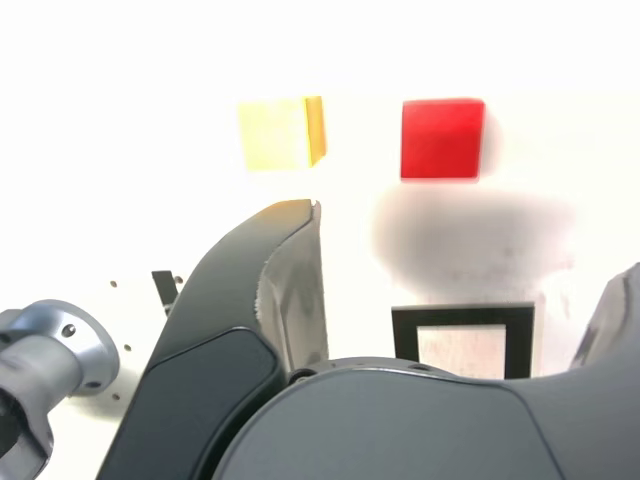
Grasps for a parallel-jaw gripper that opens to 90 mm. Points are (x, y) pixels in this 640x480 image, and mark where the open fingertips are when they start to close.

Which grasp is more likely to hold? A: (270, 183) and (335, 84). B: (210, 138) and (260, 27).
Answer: A

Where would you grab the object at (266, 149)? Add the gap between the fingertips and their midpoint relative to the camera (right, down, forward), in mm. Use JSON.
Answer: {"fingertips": [[287, 52], [287, 195]], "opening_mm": 86, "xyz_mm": [-18, -70, 242]}

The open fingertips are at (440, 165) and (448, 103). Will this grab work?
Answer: No

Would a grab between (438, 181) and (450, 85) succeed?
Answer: Yes

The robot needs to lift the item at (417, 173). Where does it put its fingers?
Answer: [[382, 134], [491, 135]]

